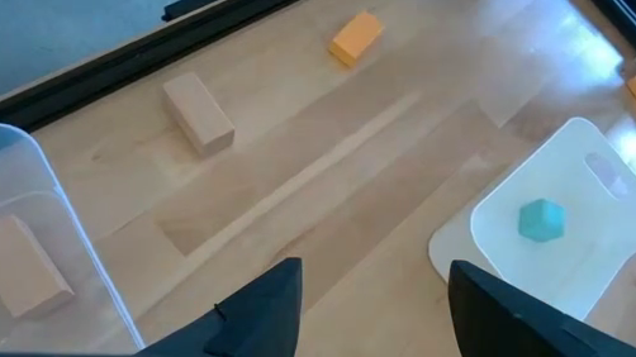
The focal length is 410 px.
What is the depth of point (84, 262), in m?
0.30
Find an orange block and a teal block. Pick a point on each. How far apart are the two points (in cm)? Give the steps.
Orange block: at (362, 31), depth ≈ 44.3 cm
Teal block: at (542, 215), depth ≈ 40.3 cm
Difference in the image plane ≈ 26.5 cm
Depth difference = 44.3 - 40.3 = 4.0 cm
Distance = √(difference in the image plane² + depth difference²) = √(26.5² + 4.0²) = 26.8 cm
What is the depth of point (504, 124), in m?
0.47
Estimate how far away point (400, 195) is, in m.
0.40
